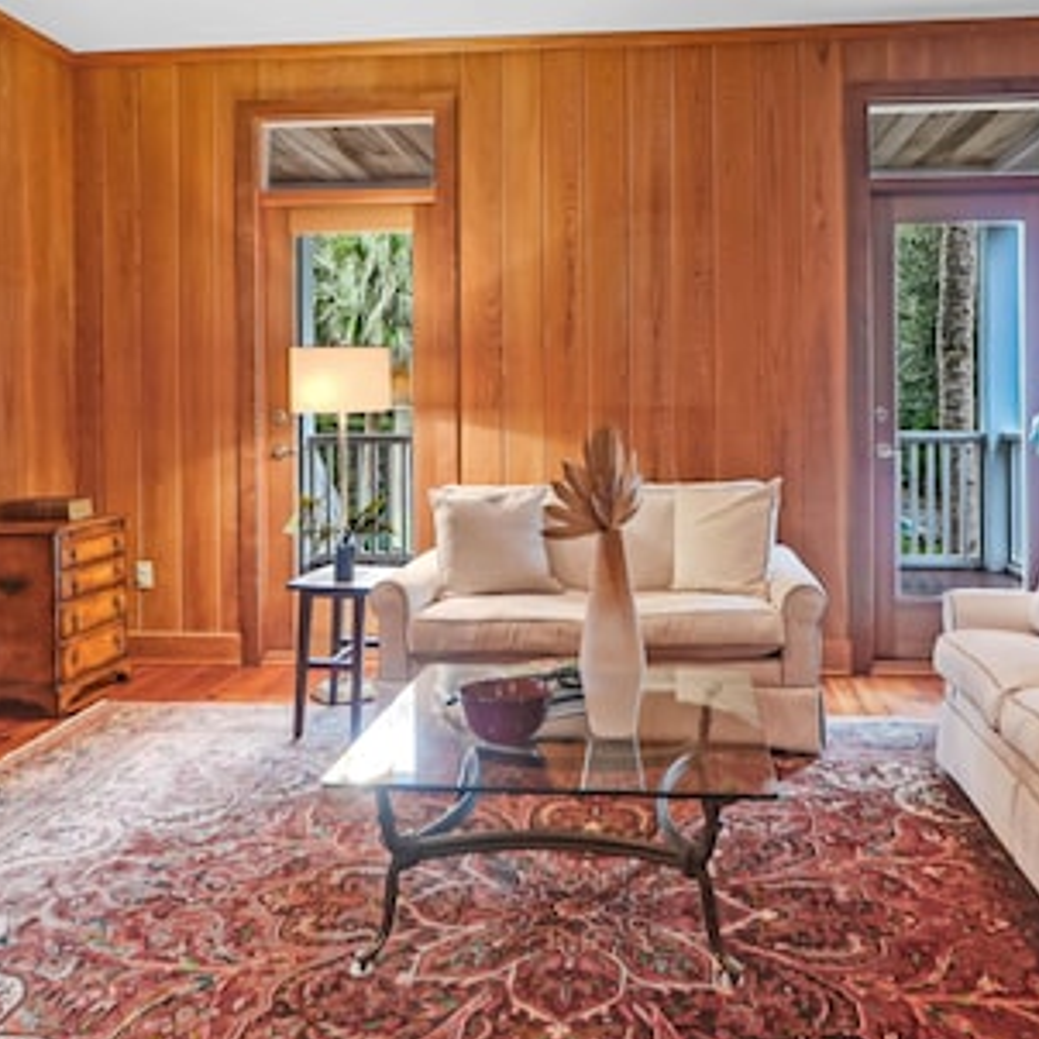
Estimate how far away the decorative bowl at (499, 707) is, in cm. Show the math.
Edges: (458, 700), (550, 700)
Physical size ≈ 20.7 cm
Size in the image = 550 - 458 = 92 px
Focal length ≈ 1060 px
Depth = focal length * physical size / size in the image = 1060 * 20.7 / 92 = 238.5 cm
